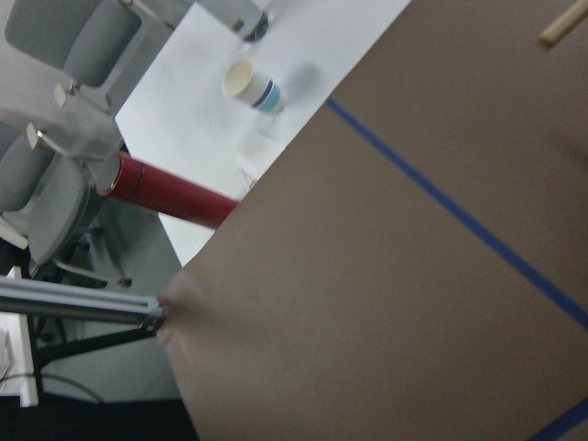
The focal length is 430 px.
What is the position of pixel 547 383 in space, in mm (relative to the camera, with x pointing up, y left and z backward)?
(-116, -182, -306)

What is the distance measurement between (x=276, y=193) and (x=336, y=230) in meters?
0.11

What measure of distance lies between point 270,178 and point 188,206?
0.11 metres

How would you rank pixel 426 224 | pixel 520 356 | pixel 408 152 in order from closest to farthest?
pixel 520 356, pixel 426 224, pixel 408 152

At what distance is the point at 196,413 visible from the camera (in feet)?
1.67

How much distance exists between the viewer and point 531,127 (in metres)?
0.36

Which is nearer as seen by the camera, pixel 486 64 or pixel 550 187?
pixel 550 187

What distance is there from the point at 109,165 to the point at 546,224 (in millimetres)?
444

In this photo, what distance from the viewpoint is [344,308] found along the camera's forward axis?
1.388 feet

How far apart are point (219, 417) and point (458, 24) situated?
0.49 metres

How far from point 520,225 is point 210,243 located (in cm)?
37.3

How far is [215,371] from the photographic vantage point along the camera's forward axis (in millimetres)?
508

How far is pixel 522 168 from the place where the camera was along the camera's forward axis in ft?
1.16

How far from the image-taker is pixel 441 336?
0.36 m

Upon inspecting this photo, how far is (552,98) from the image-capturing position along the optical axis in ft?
1.15

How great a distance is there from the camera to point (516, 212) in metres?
0.35

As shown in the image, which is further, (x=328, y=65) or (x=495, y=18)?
(x=328, y=65)

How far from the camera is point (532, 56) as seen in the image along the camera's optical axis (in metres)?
0.37

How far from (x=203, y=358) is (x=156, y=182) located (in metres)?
0.22

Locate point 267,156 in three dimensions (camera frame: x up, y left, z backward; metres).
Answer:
(0.100, 0.040, -0.646)

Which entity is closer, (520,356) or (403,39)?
(520,356)

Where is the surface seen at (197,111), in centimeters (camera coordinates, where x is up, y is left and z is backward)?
(21.6, 18.7, -82.8)

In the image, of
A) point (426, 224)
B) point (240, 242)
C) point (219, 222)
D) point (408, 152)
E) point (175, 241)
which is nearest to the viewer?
point (426, 224)
